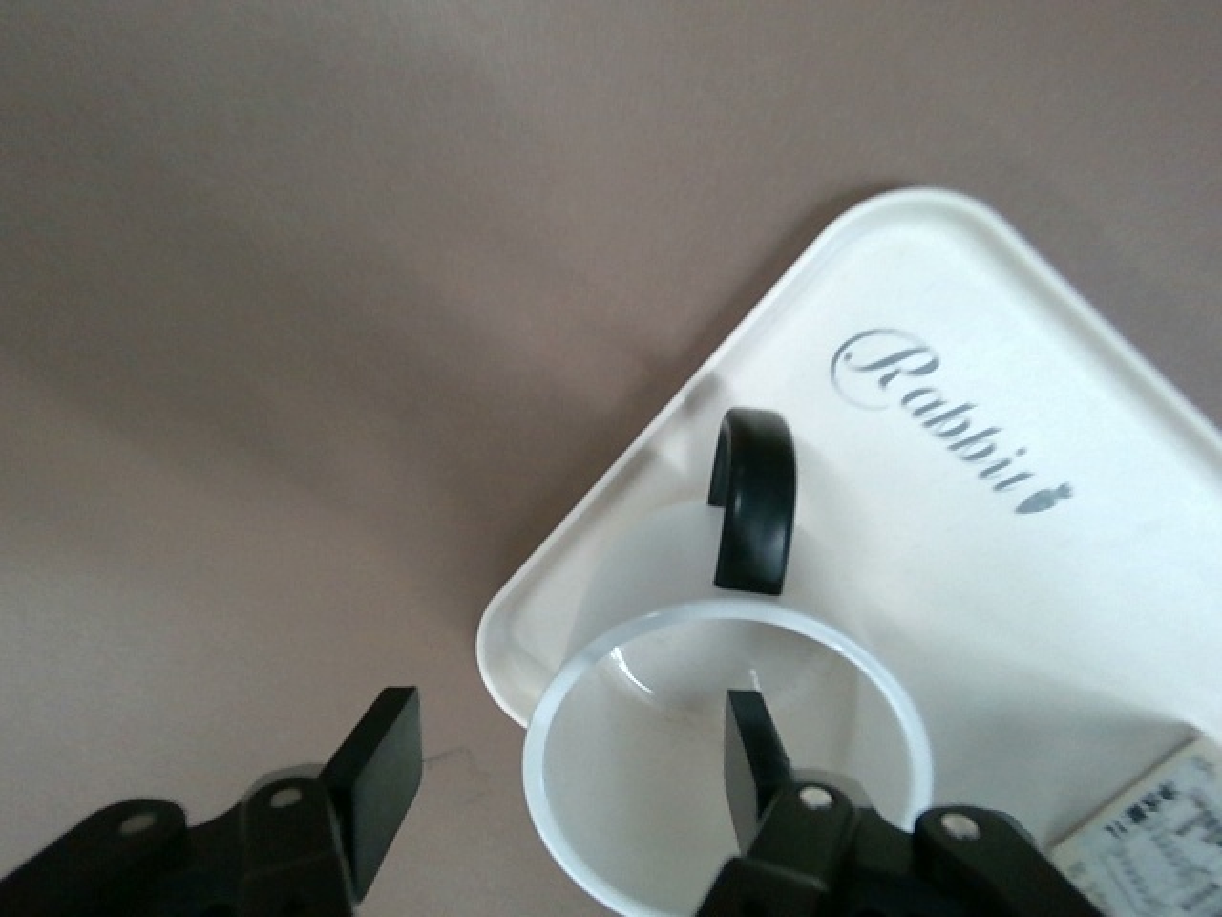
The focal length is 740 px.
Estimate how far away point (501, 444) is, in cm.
24.7
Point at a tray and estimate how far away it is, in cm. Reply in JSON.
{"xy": [957, 342], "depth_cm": 22.2}
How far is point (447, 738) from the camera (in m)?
0.283
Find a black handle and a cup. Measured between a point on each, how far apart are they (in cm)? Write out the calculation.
Black handle: at (757, 501), depth ≈ 16.7 cm
Cup: at (573, 765), depth ≈ 20.6 cm
Difference across the image ≈ 8.7 cm
Depth difference = 20.6 − 16.7 = 3.9 cm
Straight-line distance = √(difference across the image² + depth difference²) = √(8.7² + 3.9²) = 9.5 cm
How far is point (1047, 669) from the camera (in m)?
0.249
